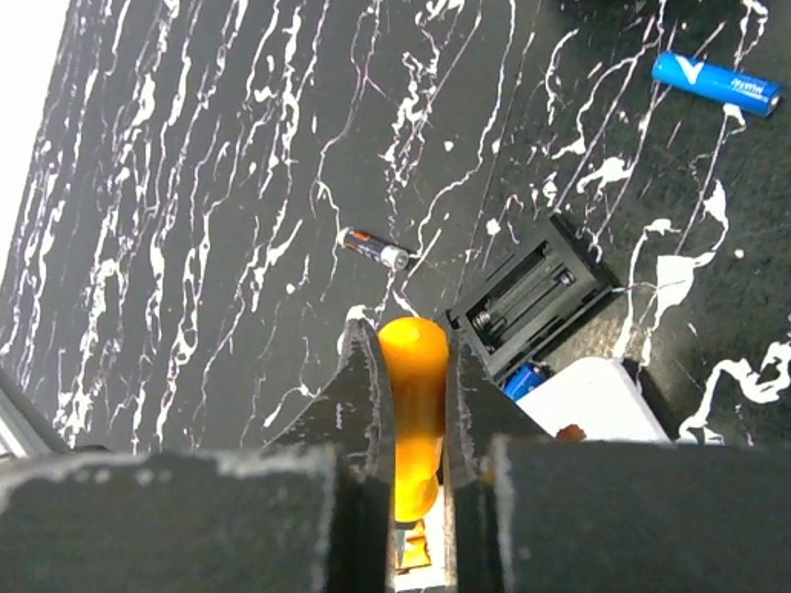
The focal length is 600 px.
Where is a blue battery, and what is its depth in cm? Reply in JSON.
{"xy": [716, 83], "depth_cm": 20.1}
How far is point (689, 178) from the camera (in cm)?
21.2
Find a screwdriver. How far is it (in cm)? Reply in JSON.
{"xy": [414, 408], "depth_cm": 12.7}
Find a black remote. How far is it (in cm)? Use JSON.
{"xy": [531, 301], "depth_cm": 24.2}
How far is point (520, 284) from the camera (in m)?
0.25
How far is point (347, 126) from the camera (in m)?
0.33
